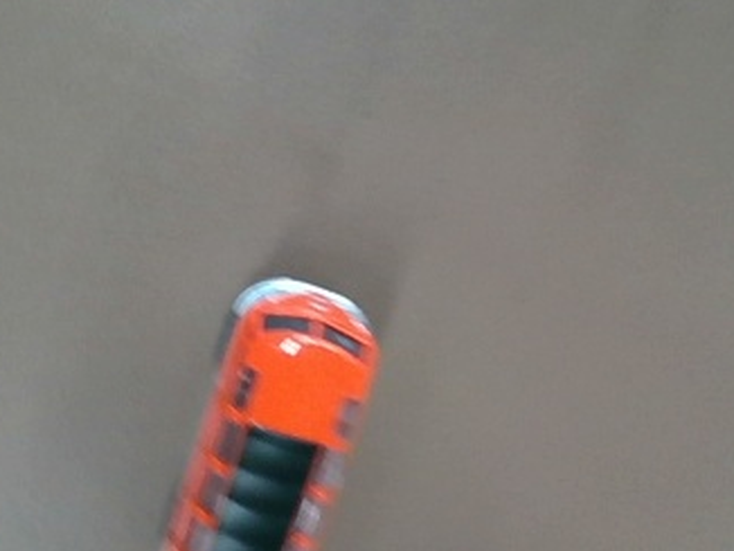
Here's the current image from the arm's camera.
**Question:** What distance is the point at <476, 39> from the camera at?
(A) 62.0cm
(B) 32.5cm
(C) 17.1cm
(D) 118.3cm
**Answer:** (B)

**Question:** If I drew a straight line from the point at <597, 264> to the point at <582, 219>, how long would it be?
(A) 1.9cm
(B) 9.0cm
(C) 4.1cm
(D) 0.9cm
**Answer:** (A)

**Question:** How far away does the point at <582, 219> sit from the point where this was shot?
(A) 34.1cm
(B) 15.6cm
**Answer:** (A)

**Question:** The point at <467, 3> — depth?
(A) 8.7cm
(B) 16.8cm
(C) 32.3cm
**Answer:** (C)

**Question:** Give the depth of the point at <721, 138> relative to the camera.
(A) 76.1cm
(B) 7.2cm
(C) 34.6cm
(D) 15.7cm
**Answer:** (C)

